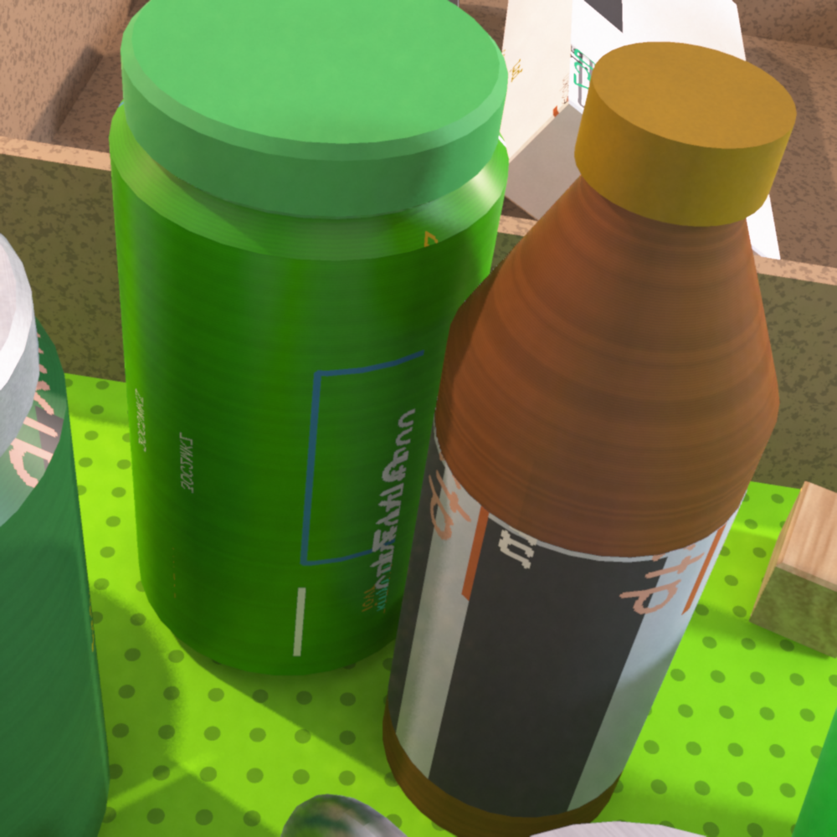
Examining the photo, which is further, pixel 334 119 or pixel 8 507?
pixel 334 119

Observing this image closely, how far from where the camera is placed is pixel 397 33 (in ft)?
0.760

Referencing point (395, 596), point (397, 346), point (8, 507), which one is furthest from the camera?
point (395, 596)

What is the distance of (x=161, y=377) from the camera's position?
245mm

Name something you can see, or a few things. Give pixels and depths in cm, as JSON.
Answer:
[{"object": "jar", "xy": [294, 304], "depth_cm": 21.9}]

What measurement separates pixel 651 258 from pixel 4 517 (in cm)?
10.1

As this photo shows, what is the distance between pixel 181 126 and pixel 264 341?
0.041 meters

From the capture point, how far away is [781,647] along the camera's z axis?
1.081 ft

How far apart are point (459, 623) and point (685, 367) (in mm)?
73

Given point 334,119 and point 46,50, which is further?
point 46,50

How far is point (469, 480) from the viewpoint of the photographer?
213 mm

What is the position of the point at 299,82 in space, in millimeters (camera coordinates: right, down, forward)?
(-21, -58, 215)

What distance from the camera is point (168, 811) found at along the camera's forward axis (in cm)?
27.7

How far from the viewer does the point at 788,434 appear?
1.176ft

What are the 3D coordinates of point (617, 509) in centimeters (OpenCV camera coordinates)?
(3.2, 1.5, 19.9)

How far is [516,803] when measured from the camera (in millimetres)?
265

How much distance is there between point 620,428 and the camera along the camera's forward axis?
192mm
